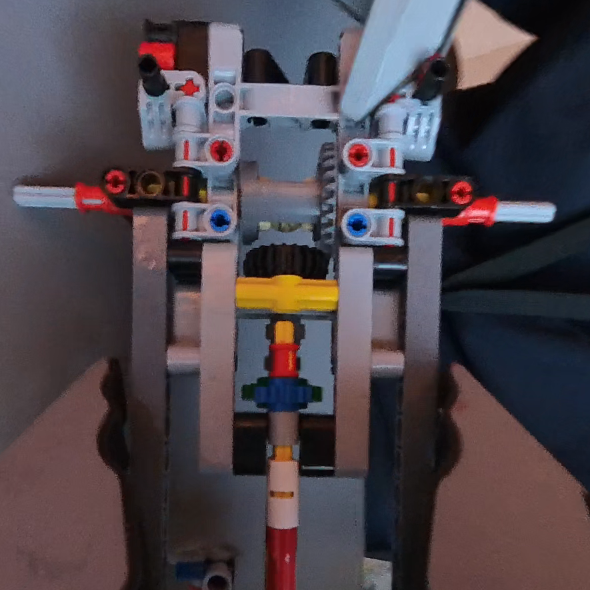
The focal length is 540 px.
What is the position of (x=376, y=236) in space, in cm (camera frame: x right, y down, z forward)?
(1.8, -1.1, 12.8)

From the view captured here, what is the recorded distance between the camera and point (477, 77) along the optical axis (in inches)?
22.41

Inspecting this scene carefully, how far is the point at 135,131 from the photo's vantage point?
18.2 cm

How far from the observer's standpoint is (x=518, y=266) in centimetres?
33.9

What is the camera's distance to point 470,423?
0.102 meters

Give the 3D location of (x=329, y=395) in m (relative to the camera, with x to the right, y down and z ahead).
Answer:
(0.016, 0.051, 0.255)

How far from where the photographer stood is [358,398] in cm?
12.3

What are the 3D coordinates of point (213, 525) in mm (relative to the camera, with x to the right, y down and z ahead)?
(-30, 86, 184)

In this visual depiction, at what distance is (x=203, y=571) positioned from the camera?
12.6 cm

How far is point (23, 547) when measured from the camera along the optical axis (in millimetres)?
71

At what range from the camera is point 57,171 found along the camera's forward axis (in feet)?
0.506

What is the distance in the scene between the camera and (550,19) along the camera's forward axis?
43.3 cm
